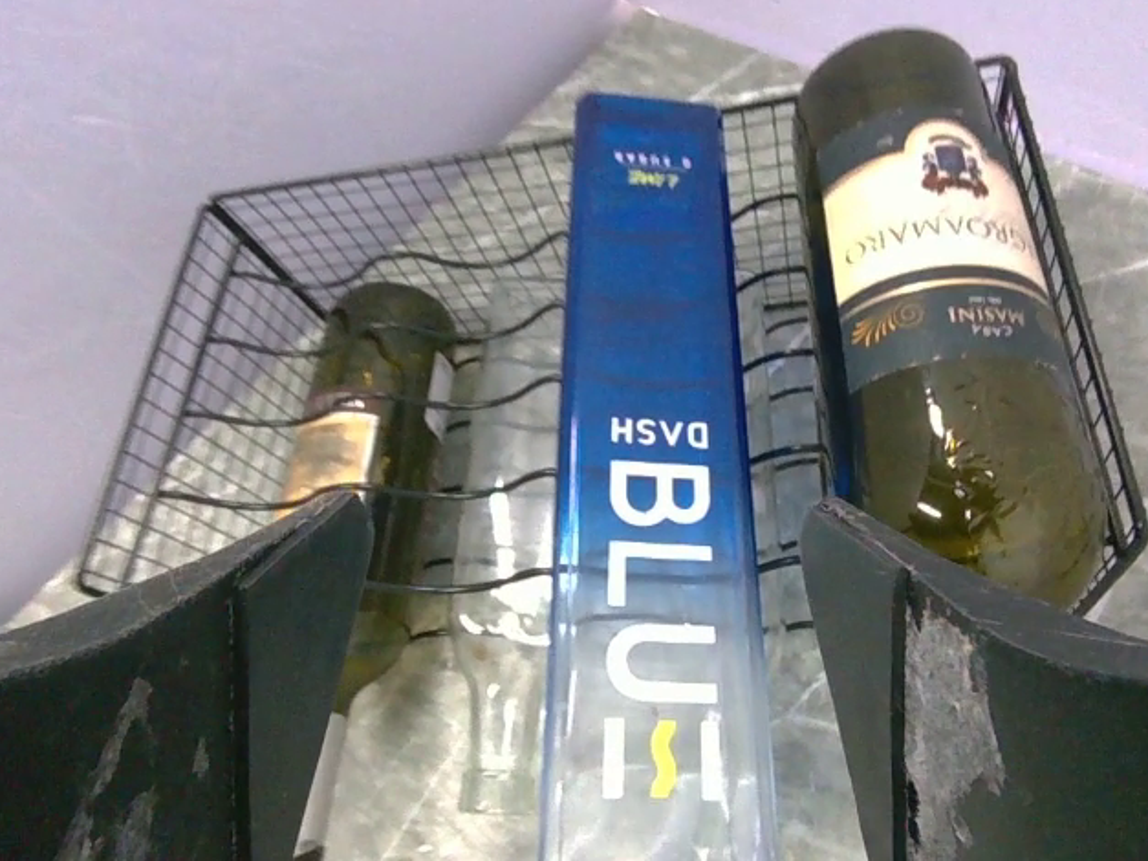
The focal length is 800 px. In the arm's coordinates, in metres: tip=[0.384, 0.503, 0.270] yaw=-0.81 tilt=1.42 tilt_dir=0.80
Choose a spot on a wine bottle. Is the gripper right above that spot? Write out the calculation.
Wine bottle: at (947, 380)
Where the gripper would land: (664, 634)
Gap right in the picture: about 0.084 m
Gap up in the picture: about 0.064 m
Picture right, in the arm's axes = (cos(yaw), sin(yaw)) = (cos(-0.81), sin(-0.81)) = (0.689, -0.724)
Picture up, in the arm's axes = (-sin(yaw), cos(yaw)) = (0.724, 0.689)
Move = gap right * picture right + gap up * picture up = 0.084 * (0.689, -0.724) + 0.064 * (0.724, 0.689) = (0.104, -0.017) m
Goal = tip + move = (0.384, 0.503) + (0.104, -0.017) = (0.488, 0.486) m
Length of the move = sqrt(0.104^2 + (-0.017)^2) = 0.105 m
Lined up (within 0.02 m)? 0.105 >= 0.02, so no
